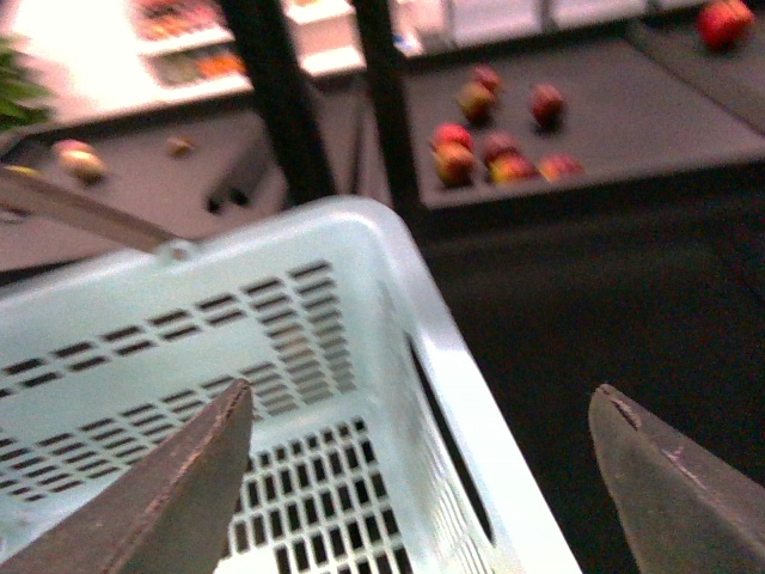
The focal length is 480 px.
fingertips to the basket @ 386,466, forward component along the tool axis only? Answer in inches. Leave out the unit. 7.2
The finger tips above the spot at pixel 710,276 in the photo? no
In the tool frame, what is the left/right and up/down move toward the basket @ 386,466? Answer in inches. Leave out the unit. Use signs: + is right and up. [-0.2, -9.5]
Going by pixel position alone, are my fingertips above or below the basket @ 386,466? above
